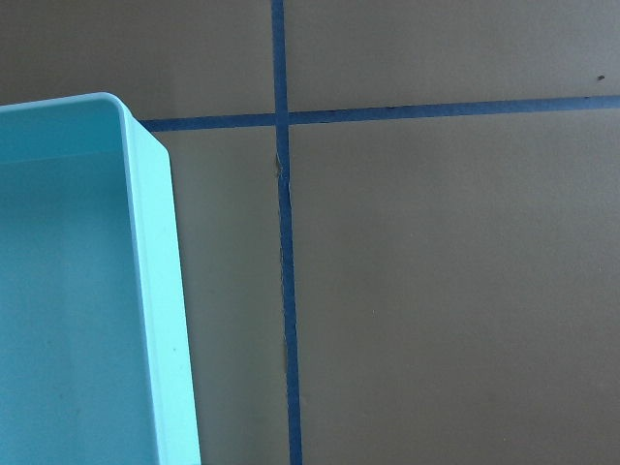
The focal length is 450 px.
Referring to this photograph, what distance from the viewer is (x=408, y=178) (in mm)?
364

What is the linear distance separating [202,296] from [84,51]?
22.7 cm

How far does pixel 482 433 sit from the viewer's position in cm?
36.0

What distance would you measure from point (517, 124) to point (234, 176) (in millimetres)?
233

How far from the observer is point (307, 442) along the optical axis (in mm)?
364

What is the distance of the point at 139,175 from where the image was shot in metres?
0.284

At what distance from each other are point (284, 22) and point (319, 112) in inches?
3.15

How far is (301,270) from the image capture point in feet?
1.200

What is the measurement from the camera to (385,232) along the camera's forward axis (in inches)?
14.33

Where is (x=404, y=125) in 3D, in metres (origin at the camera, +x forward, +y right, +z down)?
(0.364, 0.076, -0.086)

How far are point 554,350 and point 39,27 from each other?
501mm

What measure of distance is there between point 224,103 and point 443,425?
0.317m

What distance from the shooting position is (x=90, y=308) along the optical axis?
363 mm

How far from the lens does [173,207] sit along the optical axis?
36.4 centimetres

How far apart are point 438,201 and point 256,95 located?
0.172 metres

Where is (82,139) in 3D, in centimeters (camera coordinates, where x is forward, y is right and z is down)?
(33.5, -17.1, -6.8)

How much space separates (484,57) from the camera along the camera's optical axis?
363 millimetres

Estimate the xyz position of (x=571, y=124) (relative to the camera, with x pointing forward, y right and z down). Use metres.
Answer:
(0.361, 0.210, -0.086)
